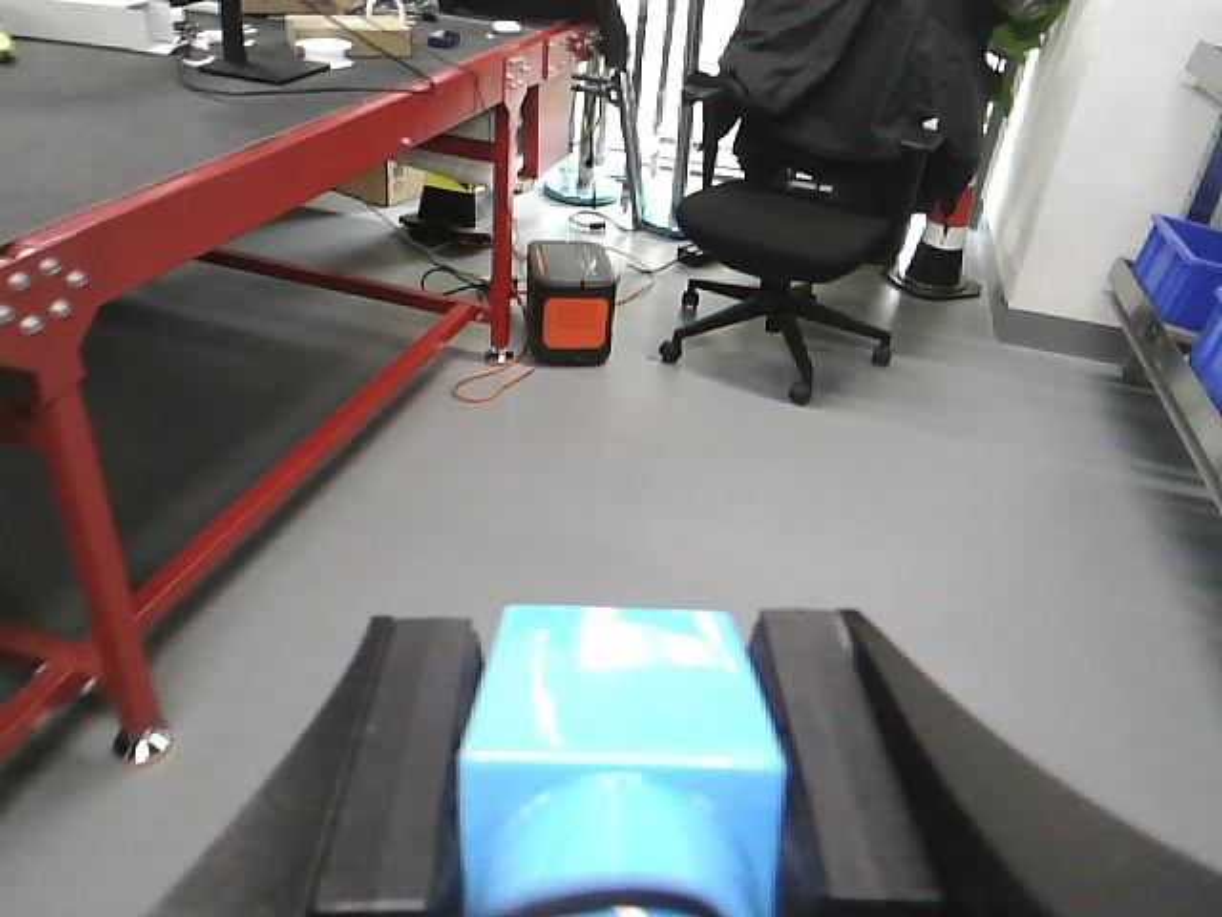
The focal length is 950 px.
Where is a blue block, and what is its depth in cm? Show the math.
Pixel: (621, 759)
Edges: (459, 761), (783, 761)
Size in pixels = 783 - 459 = 324 px
Physical size ~ 2.9 cm
Depth = focal length * physical size / size in pixels = 950 * 2.9 / 324 = 8.5 cm
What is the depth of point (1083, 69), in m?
2.466
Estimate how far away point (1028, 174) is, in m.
2.871
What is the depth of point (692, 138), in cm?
327.5
